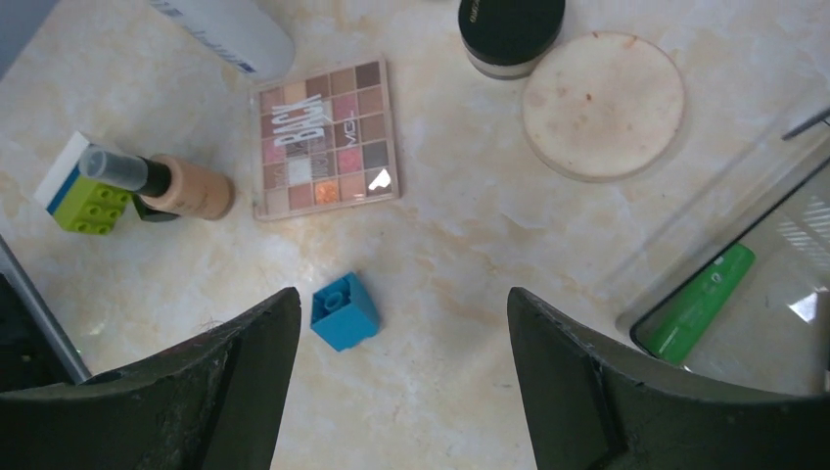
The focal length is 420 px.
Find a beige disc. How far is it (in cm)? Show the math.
Position in the image: (603, 92)
Endpoints: (523, 106), (683, 106)
Apparent size = 683 - 523 = 160 px
Real size ~ 8.6 cm
Depth = focal length * real size / apparent size = 420 * 8.6 / 160 = 22.6 cm
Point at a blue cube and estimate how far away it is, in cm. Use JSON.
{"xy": [344, 312], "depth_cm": 24.9}
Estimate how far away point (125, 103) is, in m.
0.356
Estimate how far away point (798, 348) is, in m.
0.213
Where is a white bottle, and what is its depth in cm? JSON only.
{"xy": [229, 24], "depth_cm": 25.8}
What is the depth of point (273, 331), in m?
0.118
